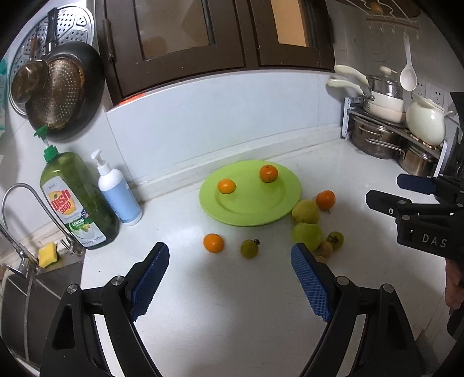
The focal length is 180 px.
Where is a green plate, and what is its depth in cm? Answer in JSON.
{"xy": [249, 213], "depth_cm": 33.7}
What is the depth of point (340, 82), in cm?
38.8
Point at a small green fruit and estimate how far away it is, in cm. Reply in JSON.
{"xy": [249, 248], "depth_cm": 26.1}
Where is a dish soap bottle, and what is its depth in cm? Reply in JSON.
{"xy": [78, 203], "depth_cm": 25.0}
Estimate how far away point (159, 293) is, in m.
0.24
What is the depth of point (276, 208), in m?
0.33
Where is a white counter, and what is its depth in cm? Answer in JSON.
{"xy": [232, 304], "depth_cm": 21.5}
